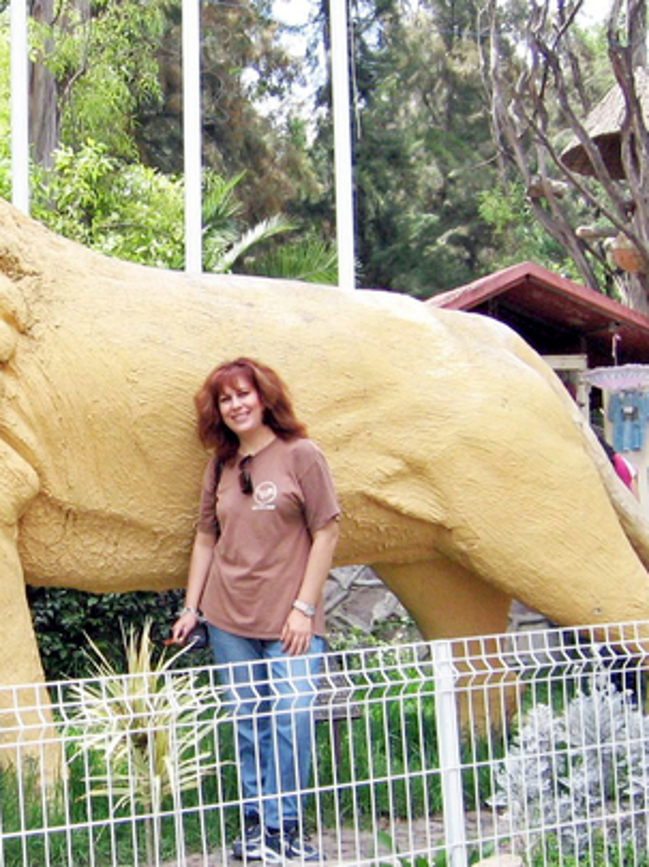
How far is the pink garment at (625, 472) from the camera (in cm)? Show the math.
Edge pixels: (613, 456), (636, 486)
Actual span: about 19.8 cm
Span in pixels = sqrt((636 - 613)^2 + (486 - 456)^2) = 38 px
Focal length: about 1220 px
Distance = focal length * actual span / span in pixels = 1220 * 19.8 / 38 = 635.7 cm
